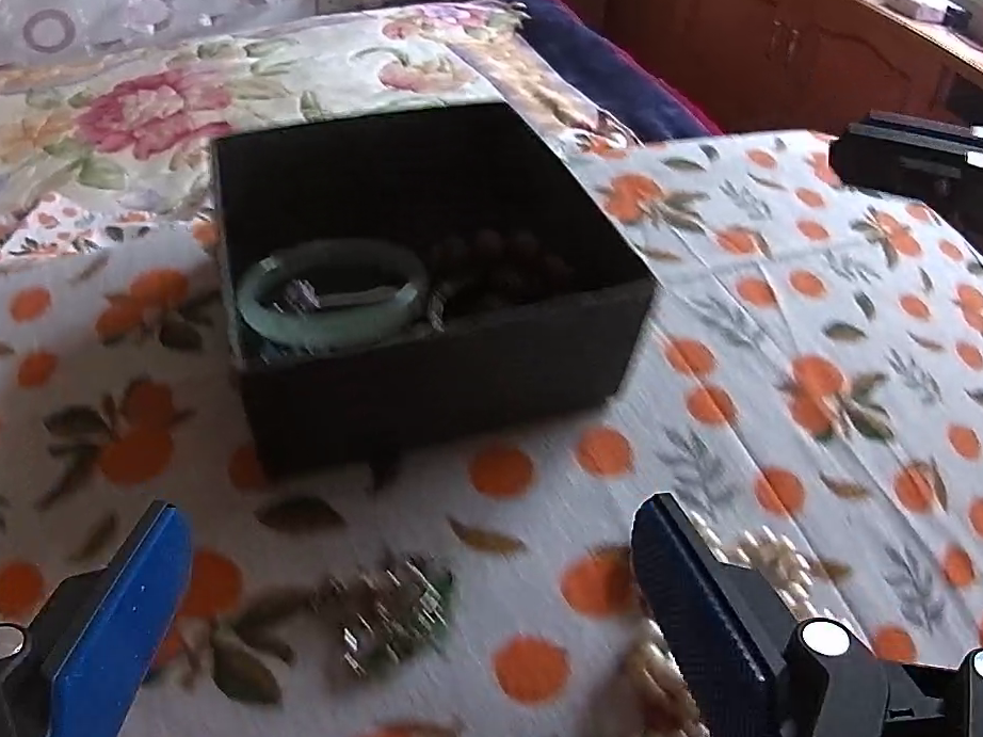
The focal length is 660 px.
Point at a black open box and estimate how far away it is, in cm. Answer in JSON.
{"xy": [448, 375], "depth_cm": 18.6}
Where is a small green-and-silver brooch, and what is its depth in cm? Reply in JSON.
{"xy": [389, 605], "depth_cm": 17.5}
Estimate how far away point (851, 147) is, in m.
0.159
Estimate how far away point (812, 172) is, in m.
0.353
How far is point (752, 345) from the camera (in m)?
0.249
